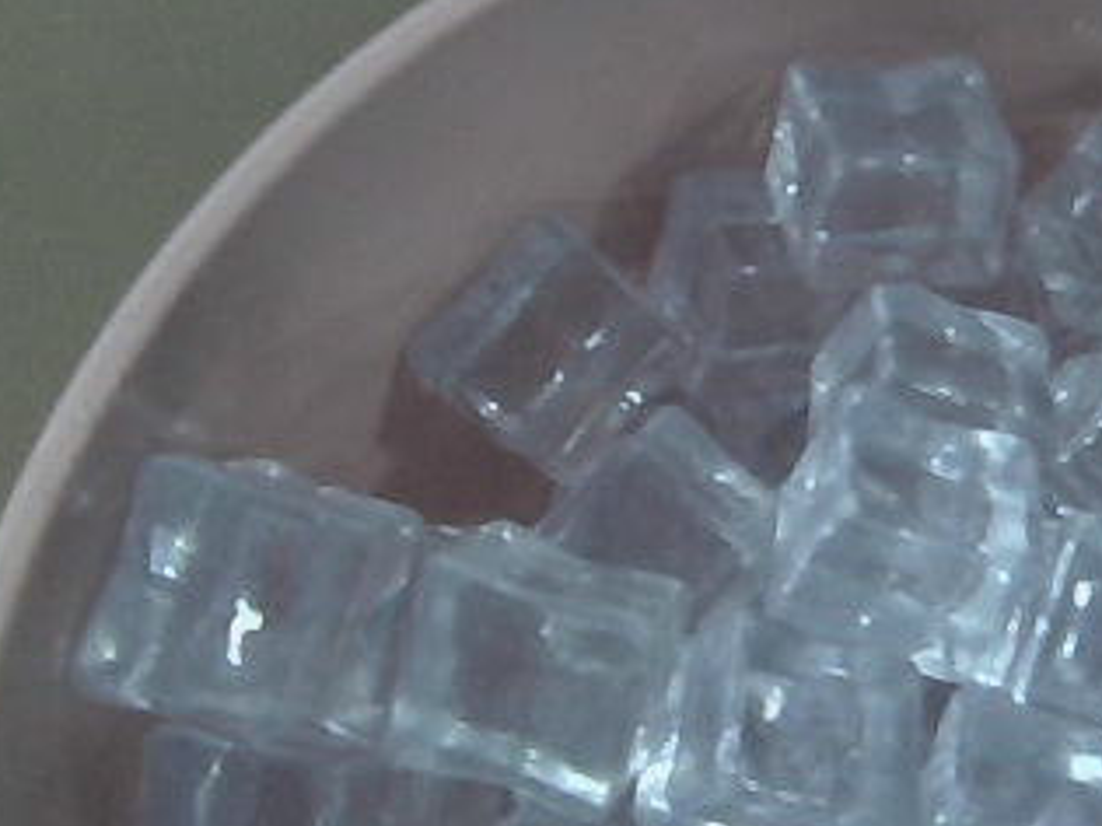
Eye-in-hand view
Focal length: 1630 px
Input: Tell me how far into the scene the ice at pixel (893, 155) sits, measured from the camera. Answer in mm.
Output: 189mm.
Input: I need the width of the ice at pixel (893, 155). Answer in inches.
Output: 1.2in.
